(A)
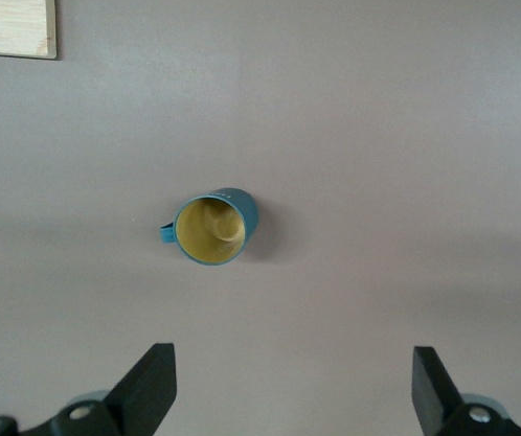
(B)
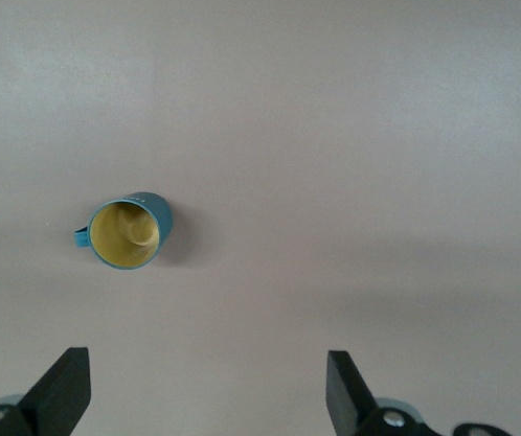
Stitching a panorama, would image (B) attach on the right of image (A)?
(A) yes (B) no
A

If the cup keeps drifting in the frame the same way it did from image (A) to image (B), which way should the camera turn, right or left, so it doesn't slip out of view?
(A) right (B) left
B

